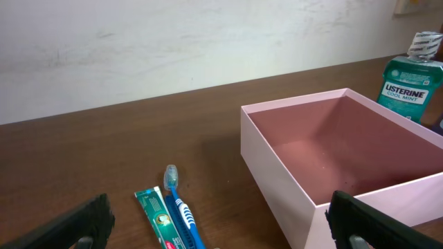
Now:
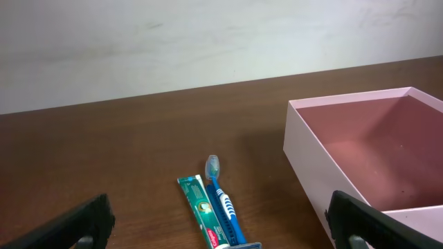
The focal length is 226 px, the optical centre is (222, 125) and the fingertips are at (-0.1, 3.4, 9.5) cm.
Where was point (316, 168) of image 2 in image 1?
[268, 169]
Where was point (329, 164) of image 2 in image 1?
[278, 165]
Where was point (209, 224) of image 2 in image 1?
[167, 236]
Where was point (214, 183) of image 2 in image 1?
[173, 193]
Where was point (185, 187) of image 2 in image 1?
[143, 201]
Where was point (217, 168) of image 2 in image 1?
[175, 178]
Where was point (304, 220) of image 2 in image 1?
[262, 221]
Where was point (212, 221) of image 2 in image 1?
[170, 233]
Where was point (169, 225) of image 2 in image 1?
[127, 242]
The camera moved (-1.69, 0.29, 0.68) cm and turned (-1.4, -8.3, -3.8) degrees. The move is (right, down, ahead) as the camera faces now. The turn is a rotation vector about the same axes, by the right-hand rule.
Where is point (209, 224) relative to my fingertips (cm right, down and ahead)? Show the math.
Same point in image 1: (167, 236)
Lens distortion: small
Without the rotation = (167, 236) rotated by (1.4, 8.3, 3.8) degrees = (194, 224)
Parallax in x = 194 - 209 = -15 px
Pixels from centre = 194 - 222 = -28 px
Depth = (focal length × move right - pixels from centre × move ahead) / parallax = (226 × (-1.69) - (-28) × 0.68) / (-15) = (-381.94 - (-19.04)) / (-15) = -362.9 / (-15) = 24.2 cm
Right of the camera = (x - centre x) × depth / focal length = (209 - 222) × 24.2 / 226 = -1.4 cm
Down from the camera = (y - centre y) × depth / focal length = (224 - 125) × 24.2 / 226 = 10.6 cm
From the fingertips = (right, down, depth) - fingertips = (-1.4, 10.6, 24.2) - (-0.1, 3.4, 9.5) = (-1.3, 7.2, 14.7) cm
Is that point where the fingertips would close? no
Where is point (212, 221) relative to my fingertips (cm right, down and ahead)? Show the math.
Same point in image 1: (170, 233)
Lens distortion: small
Without the rotation = (170, 233) rotated by (1.4, 8.3, 3.8) degrees = (197, 221)
Parallax in x = 197 - 212 = -15 px
Pixels from centre = 197 - 222 = -25 px
Depth = (focal length × move right - pixels from centre × move ahead) / parallax = (226 × (-1.69) - (-25) × 0.68) / (-15) = (-381.94 - (-17)) / (-15) = -364.94 / (-15) = 24.3 cm
Right of the camera ≈ -1.1 cm
Down from the camera ≈ 10.5 cm
From the fingertips = (right, down, depth) - fingertips = (-1.1, 10.5, 24.3) - (-0.1, 3.4, 9.5) = (-1.0, 7.1, 14.8) cm
Is that point where the fingertips would close? no
